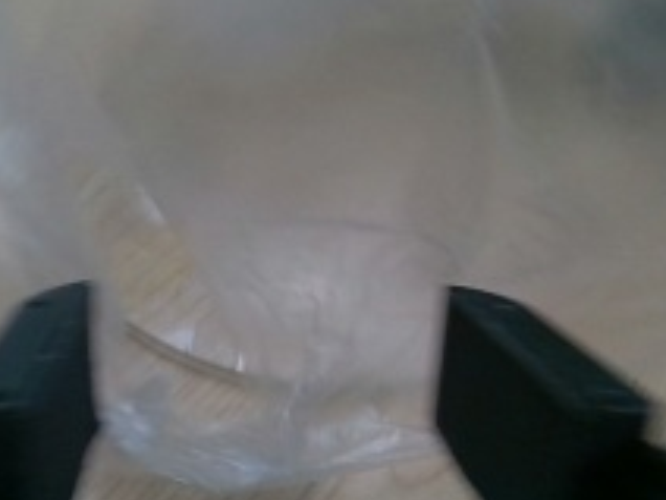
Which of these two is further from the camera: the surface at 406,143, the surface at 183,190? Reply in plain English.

The surface at 406,143 lies farther out.

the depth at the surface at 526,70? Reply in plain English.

0.219 m or so.

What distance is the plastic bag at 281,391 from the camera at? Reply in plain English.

Somewhere near 0.138 m.

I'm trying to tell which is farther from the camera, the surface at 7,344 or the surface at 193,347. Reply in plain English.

The surface at 193,347 is further away.

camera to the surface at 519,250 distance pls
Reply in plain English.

0.175 m or so.

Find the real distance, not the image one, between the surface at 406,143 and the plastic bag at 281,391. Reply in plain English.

It's about 0.083 m.

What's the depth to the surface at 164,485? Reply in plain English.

Roughly 0.121 m.

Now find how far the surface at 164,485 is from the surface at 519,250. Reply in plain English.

Roughly 0.102 m.

